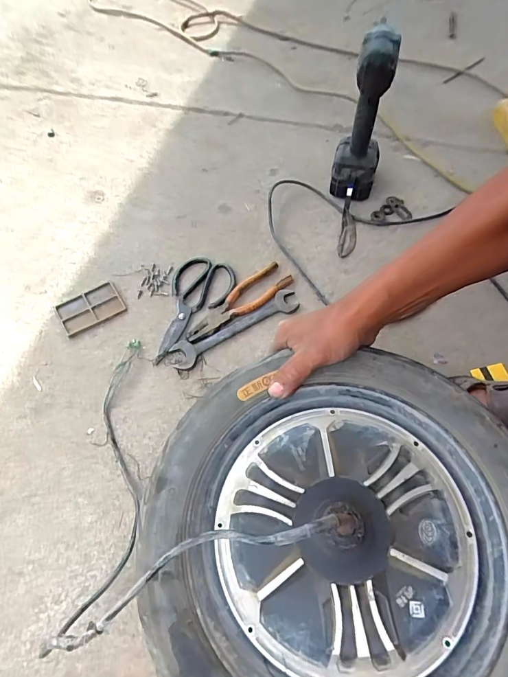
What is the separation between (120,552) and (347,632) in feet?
0.933

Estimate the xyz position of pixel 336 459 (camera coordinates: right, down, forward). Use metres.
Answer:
(0.074, 0.108, 0.356)

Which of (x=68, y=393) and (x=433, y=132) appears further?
(x=433, y=132)

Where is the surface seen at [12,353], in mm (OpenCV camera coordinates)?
(-356, 23, 584)

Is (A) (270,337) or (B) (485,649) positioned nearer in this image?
(B) (485,649)

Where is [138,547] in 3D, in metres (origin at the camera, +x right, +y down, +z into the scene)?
(-0.102, 0.185, 0.350)

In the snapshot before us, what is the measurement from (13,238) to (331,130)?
0.621 metres

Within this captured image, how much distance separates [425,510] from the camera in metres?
0.328

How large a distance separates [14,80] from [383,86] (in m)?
0.733

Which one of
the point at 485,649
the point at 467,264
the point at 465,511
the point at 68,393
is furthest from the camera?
the point at 68,393

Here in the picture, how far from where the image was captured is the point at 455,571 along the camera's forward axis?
30.9 cm

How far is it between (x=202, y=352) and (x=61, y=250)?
12.46 inches

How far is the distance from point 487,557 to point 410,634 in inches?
3.66

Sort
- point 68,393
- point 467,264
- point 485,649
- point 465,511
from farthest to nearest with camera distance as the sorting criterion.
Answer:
1. point 68,393
2. point 467,264
3. point 465,511
4. point 485,649

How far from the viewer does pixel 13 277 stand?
64.2 cm

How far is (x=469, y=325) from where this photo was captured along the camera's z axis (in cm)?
59.5

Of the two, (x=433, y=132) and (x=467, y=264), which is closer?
(x=467, y=264)

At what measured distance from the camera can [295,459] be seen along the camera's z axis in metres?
0.361

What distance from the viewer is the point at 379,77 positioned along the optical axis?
524 mm

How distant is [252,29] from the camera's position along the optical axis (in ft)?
2.518

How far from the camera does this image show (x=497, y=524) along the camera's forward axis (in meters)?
0.328

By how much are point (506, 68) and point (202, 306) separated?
0.823 metres

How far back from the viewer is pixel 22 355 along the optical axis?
0.585 meters
